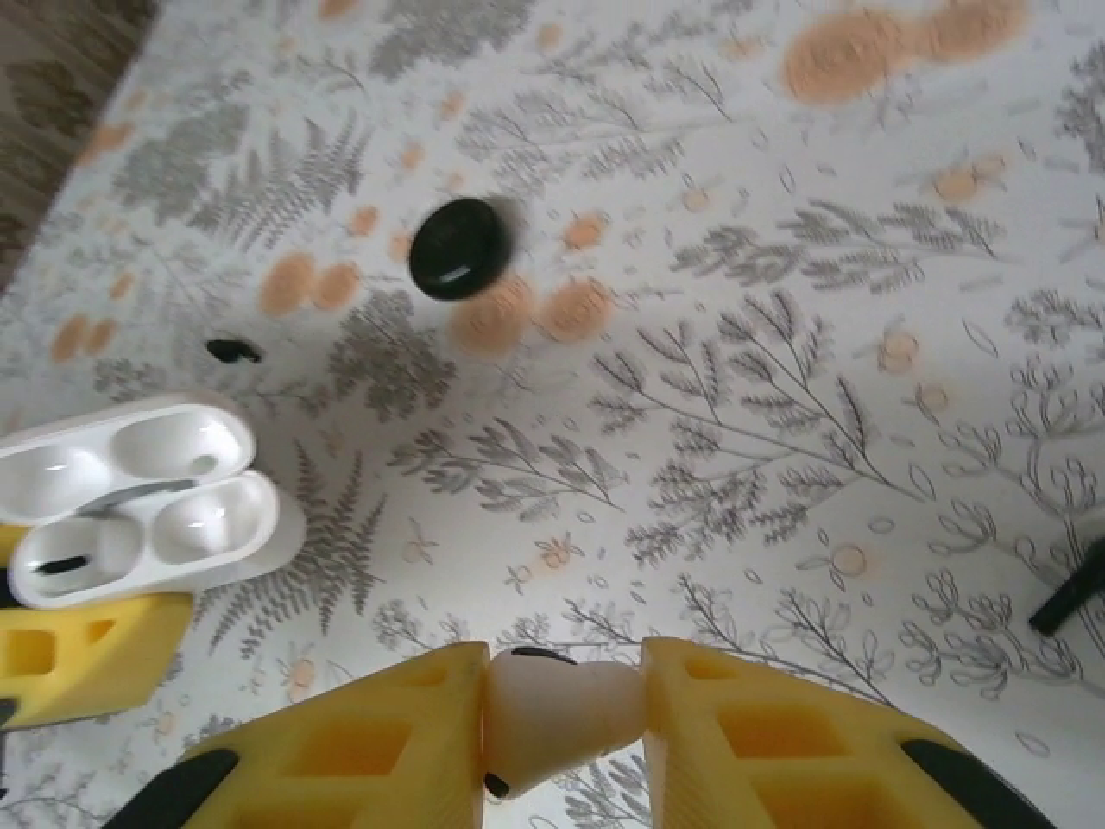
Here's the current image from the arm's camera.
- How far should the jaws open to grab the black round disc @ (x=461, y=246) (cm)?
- It measures about 4.7cm.
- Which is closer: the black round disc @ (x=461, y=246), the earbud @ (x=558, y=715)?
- The earbud is closer.
